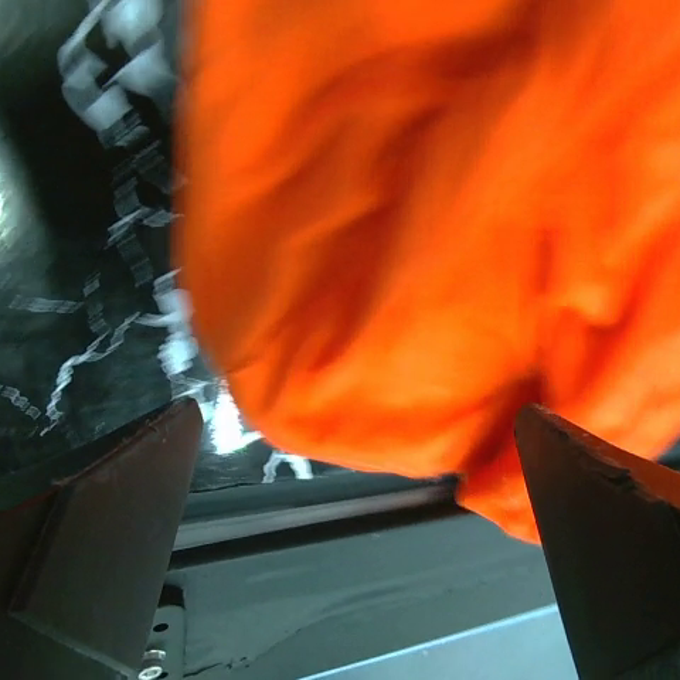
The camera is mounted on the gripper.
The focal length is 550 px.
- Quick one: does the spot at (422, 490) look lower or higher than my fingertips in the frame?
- Lower.
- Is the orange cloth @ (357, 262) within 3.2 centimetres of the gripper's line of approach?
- Yes.
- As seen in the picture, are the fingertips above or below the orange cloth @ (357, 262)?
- Below.
